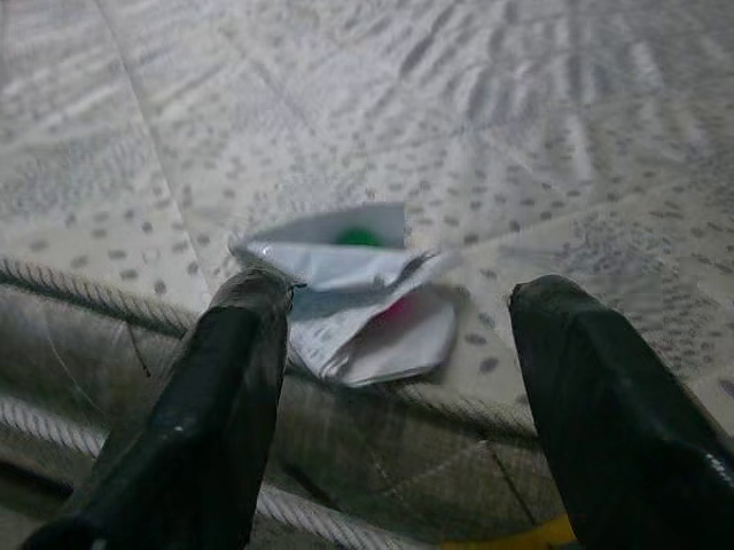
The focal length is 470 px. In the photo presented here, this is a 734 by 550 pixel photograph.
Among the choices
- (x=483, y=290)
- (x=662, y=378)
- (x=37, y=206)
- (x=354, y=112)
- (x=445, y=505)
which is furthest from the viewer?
(x=354, y=112)

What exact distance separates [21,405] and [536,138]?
1.105 feet

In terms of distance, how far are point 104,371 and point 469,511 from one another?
15.8cm

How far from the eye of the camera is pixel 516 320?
0.335 ft

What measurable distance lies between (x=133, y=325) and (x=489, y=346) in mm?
148

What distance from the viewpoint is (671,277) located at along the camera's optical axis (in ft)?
0.716

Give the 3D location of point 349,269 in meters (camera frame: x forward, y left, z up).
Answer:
(0.181, 0.006, 0.001)

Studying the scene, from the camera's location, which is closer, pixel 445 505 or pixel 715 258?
pixel 445 505

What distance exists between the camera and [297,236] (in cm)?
19.1

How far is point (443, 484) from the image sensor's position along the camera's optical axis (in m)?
0.170

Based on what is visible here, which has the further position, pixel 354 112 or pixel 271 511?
pixel 354 112

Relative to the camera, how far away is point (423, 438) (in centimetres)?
16.8

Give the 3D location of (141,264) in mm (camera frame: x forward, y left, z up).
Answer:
(221, 106, 4)

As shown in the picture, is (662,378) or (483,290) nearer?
(662,378)

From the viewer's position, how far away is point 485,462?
165mm

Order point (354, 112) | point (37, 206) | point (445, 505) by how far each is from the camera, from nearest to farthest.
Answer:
point (445, 505), point (37, 206), point (354, 112)

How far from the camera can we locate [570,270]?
220 mm

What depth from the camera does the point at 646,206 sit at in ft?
0.855

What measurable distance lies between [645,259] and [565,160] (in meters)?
0.094

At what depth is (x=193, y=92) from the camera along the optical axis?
367mm

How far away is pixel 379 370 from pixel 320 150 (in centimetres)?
18.1

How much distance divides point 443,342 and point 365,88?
0.867 ft

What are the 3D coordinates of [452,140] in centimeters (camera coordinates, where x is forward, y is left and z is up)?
(31.4, -5.8, 8.9)
